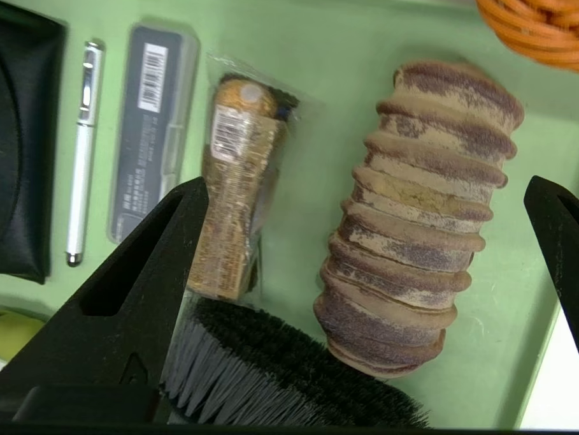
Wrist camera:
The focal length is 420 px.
Input: Before I pick it up, is the spiral bread wider than 10 cm? (yes/no)
Output: no
Input: Please determine how far apart the spiral bread @ [406, 241] and the barcode label @ [155, 56] are. In cm, please.
Output: 16.5 cm
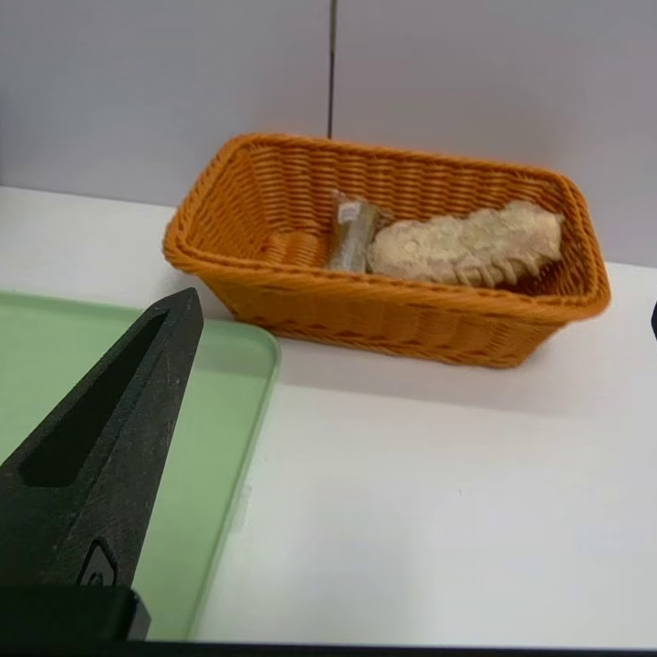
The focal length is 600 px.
Input: Please determine how far apart the snack @ [484, 249] and the orange basket @ [245, 240] are. In cm, please.
Output: 19.7 cm
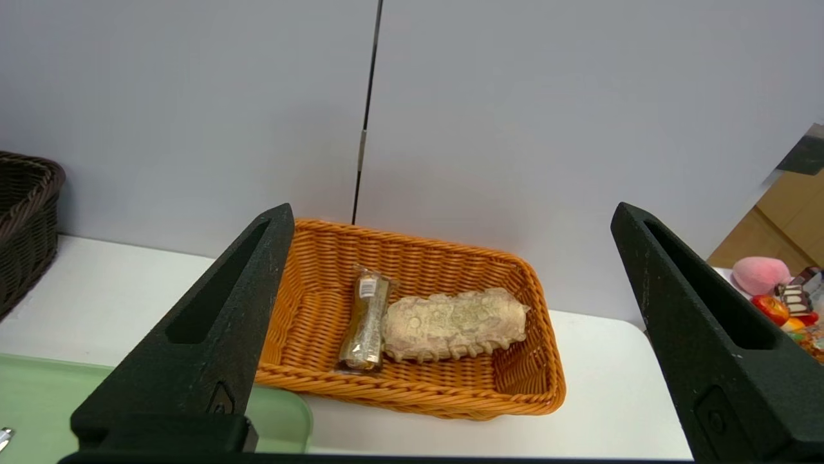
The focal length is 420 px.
Input: Please determine how far apart the snack @ [439, 327] and the orange basket @ [493, 381] are. In cm, please.
Output: 8.4 cm
